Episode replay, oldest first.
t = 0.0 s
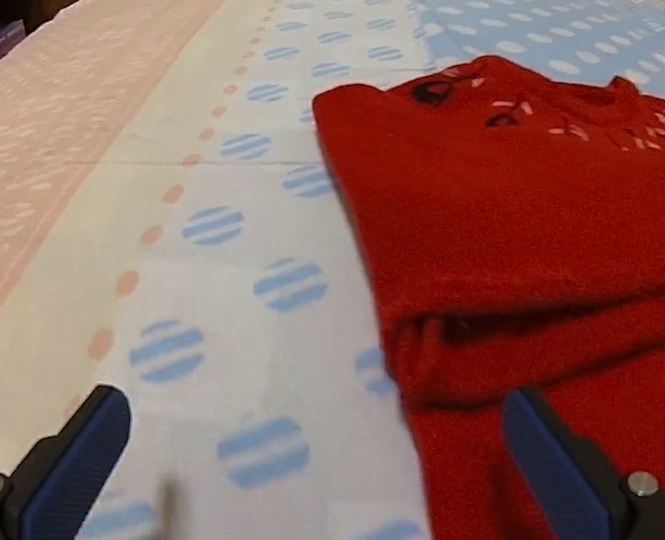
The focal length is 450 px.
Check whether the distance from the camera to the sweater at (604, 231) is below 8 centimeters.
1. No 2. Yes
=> 1.
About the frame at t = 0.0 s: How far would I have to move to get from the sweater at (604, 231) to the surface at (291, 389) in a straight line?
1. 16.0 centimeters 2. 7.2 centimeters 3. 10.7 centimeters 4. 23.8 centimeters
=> 1.
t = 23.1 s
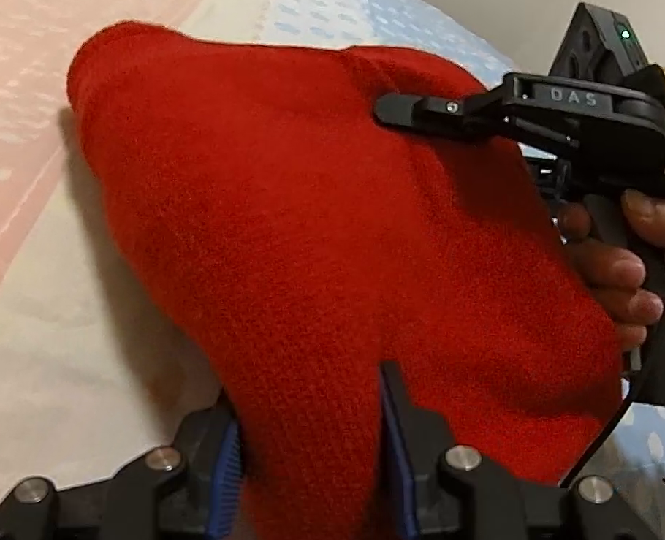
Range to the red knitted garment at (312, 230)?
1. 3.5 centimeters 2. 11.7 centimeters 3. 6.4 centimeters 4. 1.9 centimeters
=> 2.
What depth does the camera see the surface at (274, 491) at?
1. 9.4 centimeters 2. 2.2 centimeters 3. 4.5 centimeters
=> 1.
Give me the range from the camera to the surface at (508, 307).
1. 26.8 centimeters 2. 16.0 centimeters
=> 2.
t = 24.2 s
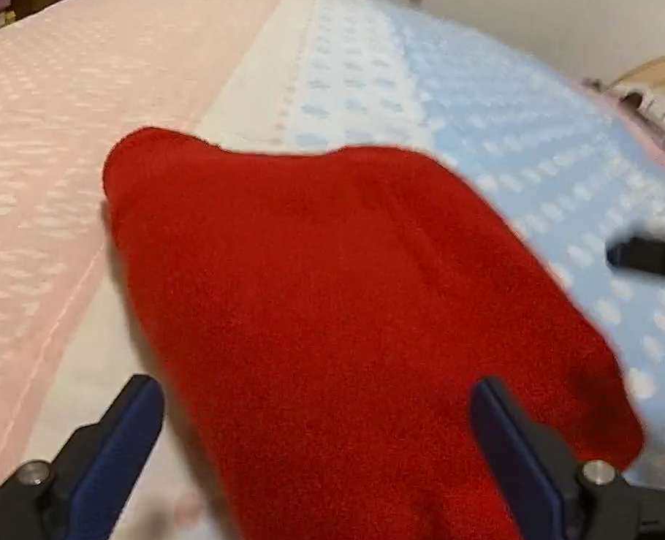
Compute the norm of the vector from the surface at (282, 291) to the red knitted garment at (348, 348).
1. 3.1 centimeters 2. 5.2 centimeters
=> 1.
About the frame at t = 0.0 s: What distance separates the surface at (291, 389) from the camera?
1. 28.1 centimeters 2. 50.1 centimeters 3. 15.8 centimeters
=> 3.
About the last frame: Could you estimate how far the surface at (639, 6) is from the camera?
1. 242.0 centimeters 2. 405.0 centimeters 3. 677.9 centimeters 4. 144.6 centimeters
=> 4.
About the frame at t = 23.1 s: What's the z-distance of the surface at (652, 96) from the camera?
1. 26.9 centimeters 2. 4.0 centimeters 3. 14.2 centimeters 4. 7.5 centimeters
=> 3.
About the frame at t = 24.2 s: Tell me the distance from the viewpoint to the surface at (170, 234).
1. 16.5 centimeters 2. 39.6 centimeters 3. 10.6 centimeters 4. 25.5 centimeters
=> 1.
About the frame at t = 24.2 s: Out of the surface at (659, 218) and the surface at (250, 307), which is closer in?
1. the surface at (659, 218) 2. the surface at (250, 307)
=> 2.
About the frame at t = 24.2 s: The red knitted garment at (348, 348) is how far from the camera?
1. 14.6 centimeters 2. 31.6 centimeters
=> 1.
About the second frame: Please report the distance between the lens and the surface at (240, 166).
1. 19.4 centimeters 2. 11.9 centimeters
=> 2.
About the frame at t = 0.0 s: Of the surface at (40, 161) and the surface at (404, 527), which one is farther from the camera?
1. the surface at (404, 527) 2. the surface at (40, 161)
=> 2.
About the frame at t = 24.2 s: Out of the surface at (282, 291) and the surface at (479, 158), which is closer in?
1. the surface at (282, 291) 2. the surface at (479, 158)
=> 1.
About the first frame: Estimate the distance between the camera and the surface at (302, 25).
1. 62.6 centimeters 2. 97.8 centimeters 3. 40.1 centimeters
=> 3.
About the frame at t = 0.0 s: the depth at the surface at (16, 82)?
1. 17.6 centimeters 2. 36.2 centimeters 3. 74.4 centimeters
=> 2.
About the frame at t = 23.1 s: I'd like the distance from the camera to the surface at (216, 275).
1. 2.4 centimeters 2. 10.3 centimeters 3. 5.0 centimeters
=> 2.
